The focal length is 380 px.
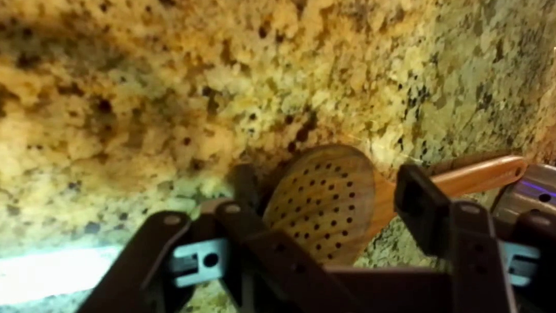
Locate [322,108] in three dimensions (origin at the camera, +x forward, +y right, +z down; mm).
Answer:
(183, 21, -23)

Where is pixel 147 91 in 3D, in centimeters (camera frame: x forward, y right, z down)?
(13.2, -4.6, -2.3)

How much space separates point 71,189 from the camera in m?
0.126

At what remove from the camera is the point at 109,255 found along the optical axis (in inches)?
5.56

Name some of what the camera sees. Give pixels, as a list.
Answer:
- light brown wooden spoon [382, 203]

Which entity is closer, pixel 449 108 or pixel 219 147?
pixel 219 147

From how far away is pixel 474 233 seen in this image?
102 mm

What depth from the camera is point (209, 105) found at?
14.7cm

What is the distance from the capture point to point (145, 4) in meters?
0.123

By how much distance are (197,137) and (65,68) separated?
52mm

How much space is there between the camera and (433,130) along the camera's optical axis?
9.62 inches

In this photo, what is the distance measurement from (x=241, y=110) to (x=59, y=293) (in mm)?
97

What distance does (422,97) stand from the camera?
0.228m

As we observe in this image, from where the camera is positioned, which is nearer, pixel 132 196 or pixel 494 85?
pixel 132 196

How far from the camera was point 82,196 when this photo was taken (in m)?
0.129

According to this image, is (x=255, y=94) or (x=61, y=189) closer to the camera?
(x=61, y=189)

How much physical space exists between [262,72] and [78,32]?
0.070 m

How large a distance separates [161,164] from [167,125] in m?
0.016
